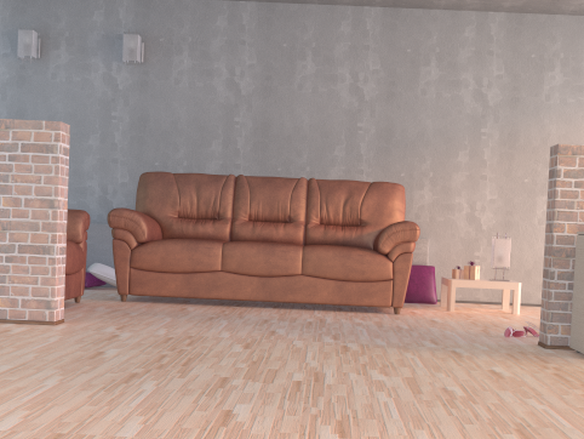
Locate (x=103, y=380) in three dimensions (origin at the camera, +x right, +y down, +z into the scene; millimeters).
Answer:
(-656, 559, 3721)

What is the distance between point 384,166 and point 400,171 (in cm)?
14

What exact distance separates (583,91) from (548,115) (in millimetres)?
357

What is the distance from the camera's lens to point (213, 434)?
9.25 ft

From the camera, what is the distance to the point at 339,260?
293 inches

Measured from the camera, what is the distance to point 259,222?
816cm

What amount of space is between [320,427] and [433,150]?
641 centimetres

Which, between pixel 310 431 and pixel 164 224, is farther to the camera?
pixel 164 224

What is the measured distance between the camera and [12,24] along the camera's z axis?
9.33m

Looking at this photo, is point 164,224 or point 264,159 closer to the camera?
point 164,224

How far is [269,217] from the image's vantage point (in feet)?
26.9

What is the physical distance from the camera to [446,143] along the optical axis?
30.1ft

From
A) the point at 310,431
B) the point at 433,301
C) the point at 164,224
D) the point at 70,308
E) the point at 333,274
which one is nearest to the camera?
the point at 310,431

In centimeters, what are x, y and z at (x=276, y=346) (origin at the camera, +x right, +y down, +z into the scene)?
(-7, 60, 507)

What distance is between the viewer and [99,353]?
448 centimetres

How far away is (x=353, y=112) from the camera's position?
9.22 meters

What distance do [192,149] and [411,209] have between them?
6.37ft

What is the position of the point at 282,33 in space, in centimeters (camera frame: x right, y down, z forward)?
(-8, -157, 925)

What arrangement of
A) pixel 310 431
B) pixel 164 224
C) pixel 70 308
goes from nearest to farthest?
pixel 310 431, pixel 70 308, pixel 164 224

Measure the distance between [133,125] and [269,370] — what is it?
544cm

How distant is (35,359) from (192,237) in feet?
12.9

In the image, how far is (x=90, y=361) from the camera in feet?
13.8

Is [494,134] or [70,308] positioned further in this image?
[494,134]
